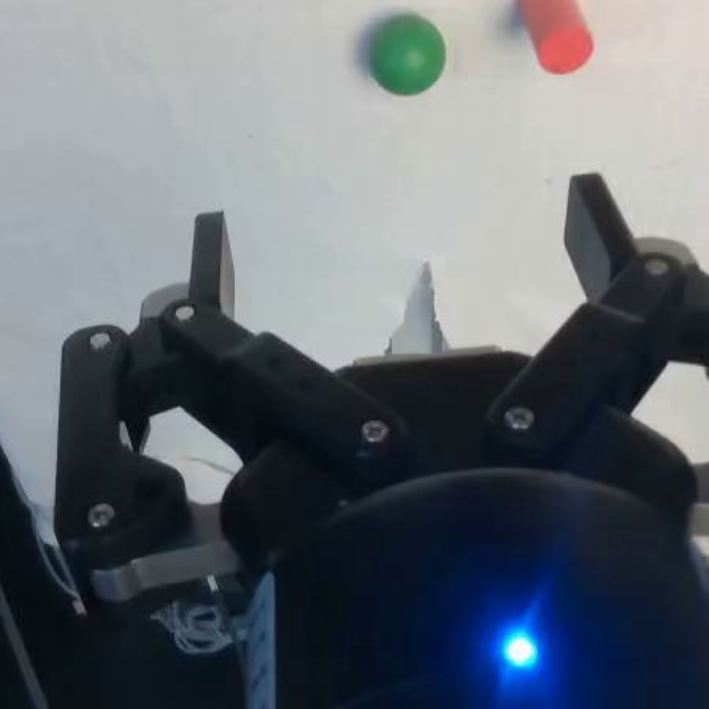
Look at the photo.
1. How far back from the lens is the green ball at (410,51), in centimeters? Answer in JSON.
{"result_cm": 53}
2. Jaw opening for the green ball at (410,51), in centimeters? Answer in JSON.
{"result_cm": 4}
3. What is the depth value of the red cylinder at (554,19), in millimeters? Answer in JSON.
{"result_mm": 502}
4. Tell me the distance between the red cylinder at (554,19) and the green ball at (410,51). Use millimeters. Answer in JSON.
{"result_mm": 77}
